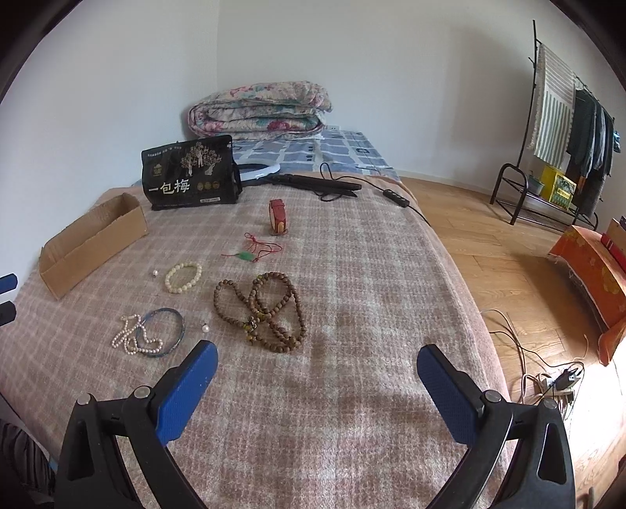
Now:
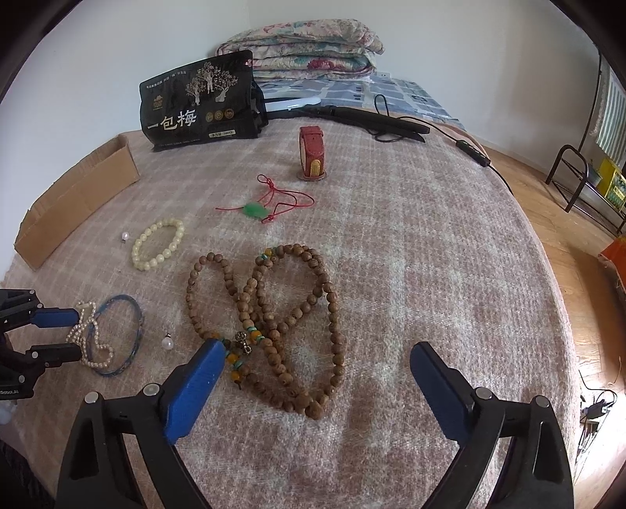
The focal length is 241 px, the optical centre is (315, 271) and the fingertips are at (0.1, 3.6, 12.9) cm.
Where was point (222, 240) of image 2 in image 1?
[229, 273]
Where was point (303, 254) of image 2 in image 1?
[279, 276]
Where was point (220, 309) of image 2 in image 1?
[235, 308]
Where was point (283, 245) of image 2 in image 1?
[267, 273]
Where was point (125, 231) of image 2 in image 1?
[153, 269]
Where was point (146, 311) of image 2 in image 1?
[185, 315]
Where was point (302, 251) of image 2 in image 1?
[278, 275]
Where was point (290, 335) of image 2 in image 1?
[276, 316]
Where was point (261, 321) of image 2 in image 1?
[260, 311]
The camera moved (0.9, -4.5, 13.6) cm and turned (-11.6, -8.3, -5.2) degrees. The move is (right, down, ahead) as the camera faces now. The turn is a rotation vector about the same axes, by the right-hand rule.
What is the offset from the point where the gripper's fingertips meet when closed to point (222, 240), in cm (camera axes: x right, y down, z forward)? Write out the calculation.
Same point in image 1: (229, 273)
Lens distortion: small
Without the rotation = (229, 273) rotated by (11.6, 8.3, 5.2) degrees = (268, 218)
Disparity in x = 268 - 222 = 46 px
Pixels from centre = 268 - 315 = -47 px
Depth = (focal length * move right - pixels from centre * move ahead) / disparity = (241 * 0.9 - (-47) * 13.6) / 46 = (216.9 - (-639.2)) / 46 = 856.1 / 46 = 18.6 cm
Right of the camera ≈ -7.6 cm
Down from the camera ≈ -2.6 cm
Offset = (right, down, depth) - fingertips = (-7.6, -2.6, 18.6) - (0.1, 3.6, 12.9) = (-7.7, -6.2, 5.7) cm
Between the fingers? no
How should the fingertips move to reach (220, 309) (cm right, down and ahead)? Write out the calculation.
Same point in image 1: (235, 308)
Lens distortion: small
Without the rotation = (235, 308) rotated by (11.6, 8.3, 5.2) degrees = (272, 253)
Disparity in y = 253 - 309 = -56 px
Pixels from centre = 253 - 271 = -18 px
Depth = (focal length * move down - pixels from centre * move ahead) / disparity = (241 * (-4.5) - (-18) * 13.6) / (-56) = (-1084.5 - (-244.8)) / (-56) = -839.7 / (-56) = 15.0 cm
Right of the camera ≈ -6.3 cm
Down from the camera ≈ 2.4 cm
Offset = (right, down, depth) - fingertips = (-6.3, 2.4, 15.0) - (0.1, 3.6, 12.9) = (-6.4, -1.2, 2.1) cm
Between the fingers? no
